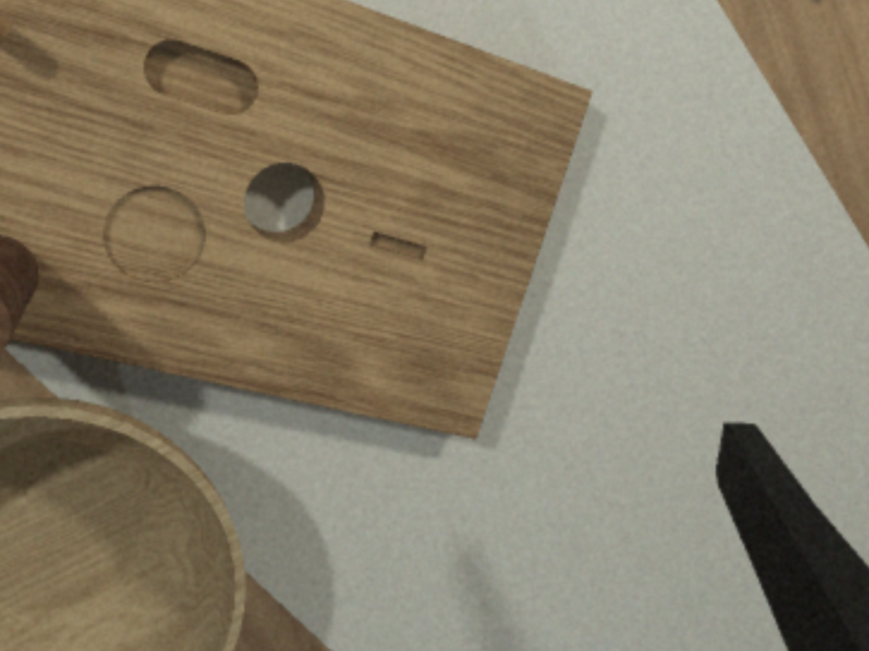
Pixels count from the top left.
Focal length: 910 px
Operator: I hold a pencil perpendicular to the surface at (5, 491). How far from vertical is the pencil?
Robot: 0 degrees.
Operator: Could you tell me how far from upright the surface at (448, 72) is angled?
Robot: 90 degrees.
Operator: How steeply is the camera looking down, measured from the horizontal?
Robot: 67 degrees.
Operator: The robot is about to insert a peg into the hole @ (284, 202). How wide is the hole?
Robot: 1 inch.
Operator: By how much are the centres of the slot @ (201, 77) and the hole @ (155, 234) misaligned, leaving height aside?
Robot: 2 inches.
